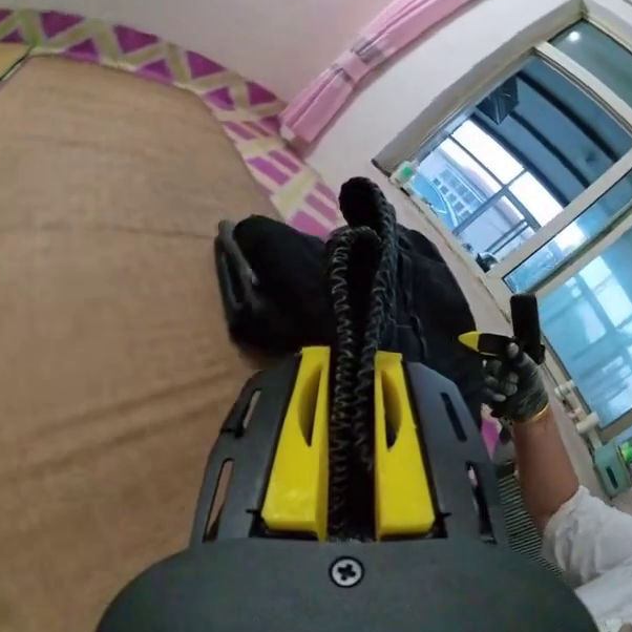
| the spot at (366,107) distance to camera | 1407 millimetres |
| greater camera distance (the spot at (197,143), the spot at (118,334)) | the spot at (197,143) |
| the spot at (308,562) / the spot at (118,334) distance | 382 millimetres |
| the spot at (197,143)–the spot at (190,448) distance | 941 millimetres |
